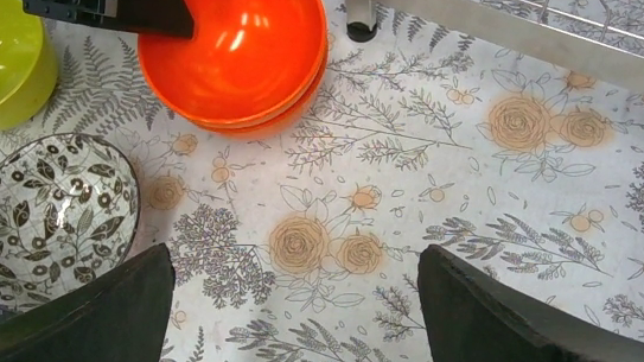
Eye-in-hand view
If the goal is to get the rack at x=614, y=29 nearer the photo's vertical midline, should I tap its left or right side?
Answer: right
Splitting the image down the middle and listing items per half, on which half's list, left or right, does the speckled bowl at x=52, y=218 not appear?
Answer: right
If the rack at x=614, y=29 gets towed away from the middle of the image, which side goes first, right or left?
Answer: right
